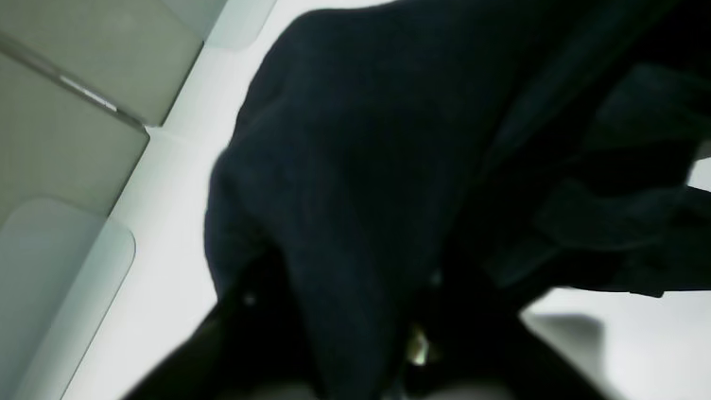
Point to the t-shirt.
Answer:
(410, 121)

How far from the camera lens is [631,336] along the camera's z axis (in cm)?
37.7

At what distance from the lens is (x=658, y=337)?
0.372 m

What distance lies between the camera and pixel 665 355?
36.7 centimetres

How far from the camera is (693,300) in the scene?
1.215ft
